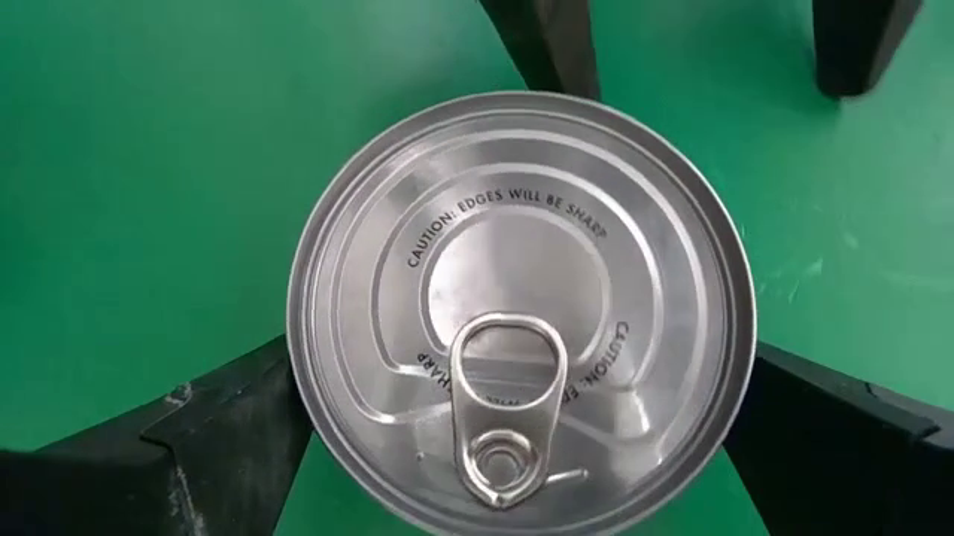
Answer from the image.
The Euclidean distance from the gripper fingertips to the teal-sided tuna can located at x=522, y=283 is 2.2 centimeters.
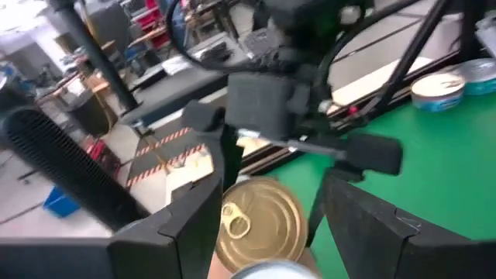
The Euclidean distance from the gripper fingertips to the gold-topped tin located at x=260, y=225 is 11.9 centimeters.
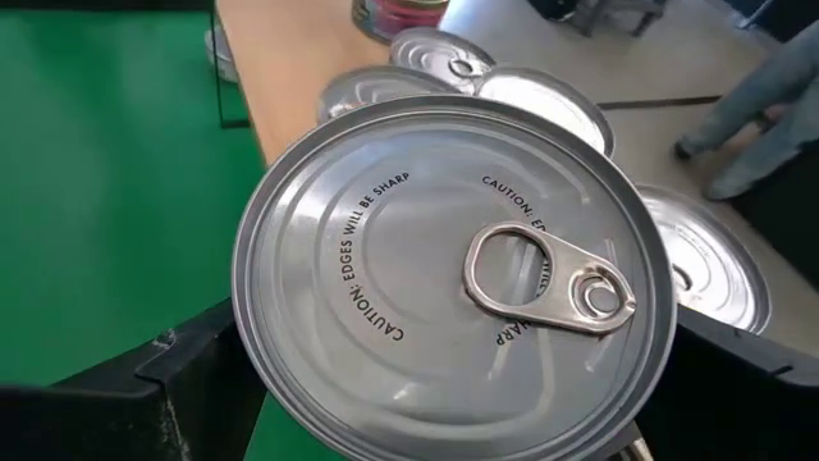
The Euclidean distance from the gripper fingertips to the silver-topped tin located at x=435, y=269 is 2.7 centimeters.
